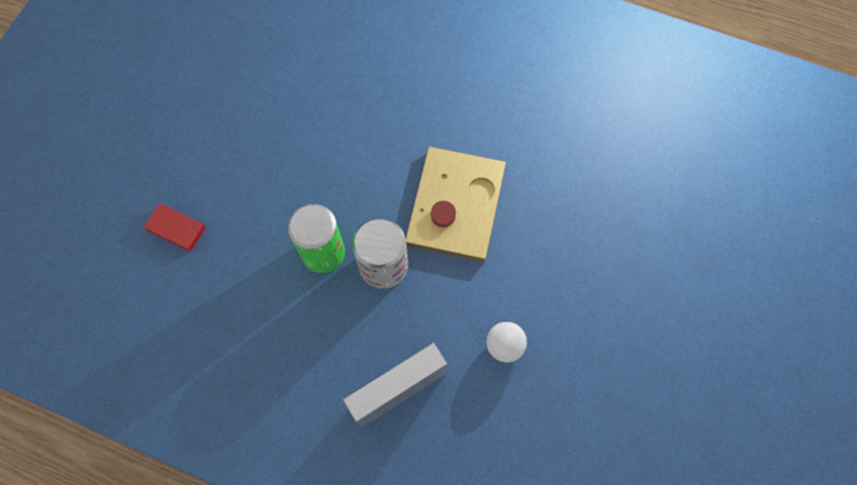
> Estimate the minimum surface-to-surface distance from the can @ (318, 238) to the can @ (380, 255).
2.4 centimeters.
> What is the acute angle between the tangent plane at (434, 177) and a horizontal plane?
0 deg.
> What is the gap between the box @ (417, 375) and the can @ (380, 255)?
11.8 centimeters.
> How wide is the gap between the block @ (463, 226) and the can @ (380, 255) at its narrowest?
0.9 centimeters.
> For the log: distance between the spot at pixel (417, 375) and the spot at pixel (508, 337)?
14.1 centimeters.
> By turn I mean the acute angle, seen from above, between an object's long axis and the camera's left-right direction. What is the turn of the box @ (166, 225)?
26 deg.
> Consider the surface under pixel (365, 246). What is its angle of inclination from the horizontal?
0 deg.
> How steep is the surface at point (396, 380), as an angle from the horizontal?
0 deg.
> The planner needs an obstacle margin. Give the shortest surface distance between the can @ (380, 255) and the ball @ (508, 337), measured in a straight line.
15.3 centimeters.
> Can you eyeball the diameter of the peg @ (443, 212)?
3.8 centimeters.
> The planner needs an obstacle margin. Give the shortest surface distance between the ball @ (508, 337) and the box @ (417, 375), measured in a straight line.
6.8 centimeters.
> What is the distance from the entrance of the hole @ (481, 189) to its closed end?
0.8 centimeters.
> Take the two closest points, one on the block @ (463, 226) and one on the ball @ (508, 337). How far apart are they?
10.3 centimeters.
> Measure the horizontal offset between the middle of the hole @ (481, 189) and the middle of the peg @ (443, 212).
7.4 centimeters.
